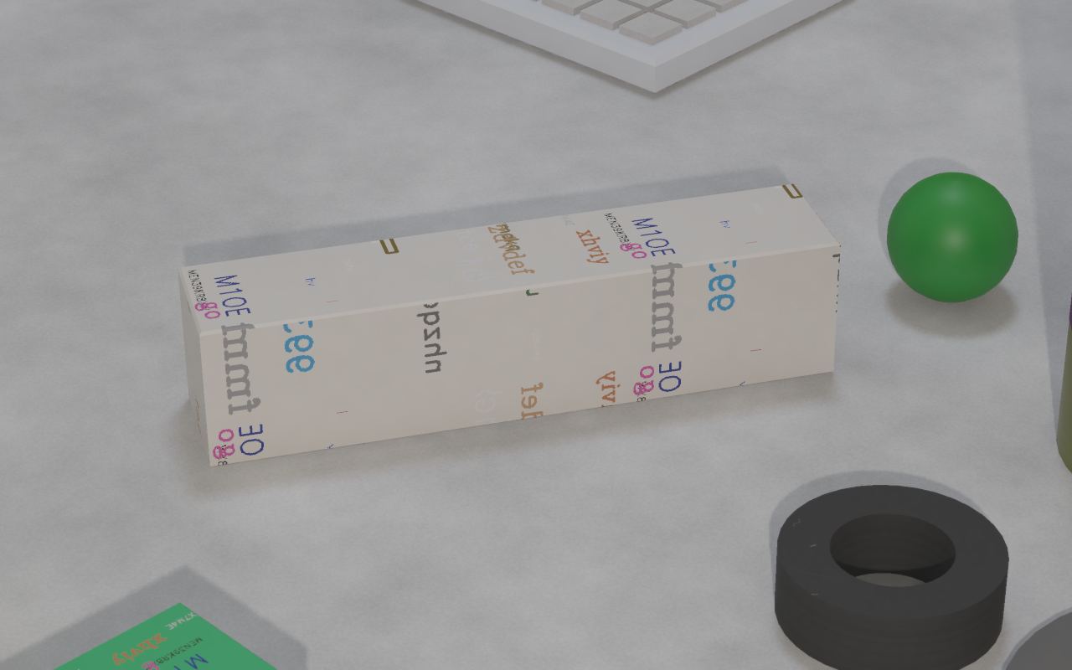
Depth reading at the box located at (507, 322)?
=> 75.9 cm
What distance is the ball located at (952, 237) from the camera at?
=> 80.8 cm
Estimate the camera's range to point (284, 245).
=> 86.8 cm
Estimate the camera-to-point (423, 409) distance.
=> 76.7 cm
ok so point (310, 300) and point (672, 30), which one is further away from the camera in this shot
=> Point (672, 30)
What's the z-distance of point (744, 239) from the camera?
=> 77.8 cm
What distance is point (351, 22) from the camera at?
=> 101.6 cm
